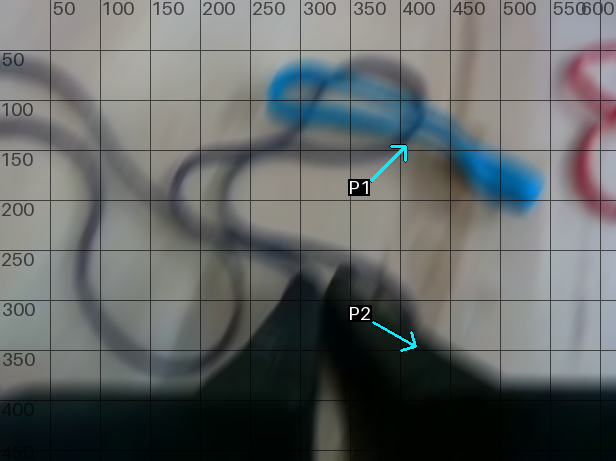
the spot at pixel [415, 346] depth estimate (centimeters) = 7.1
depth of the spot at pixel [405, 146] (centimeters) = 12.2
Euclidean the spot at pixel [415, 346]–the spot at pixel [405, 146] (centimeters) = 6.7
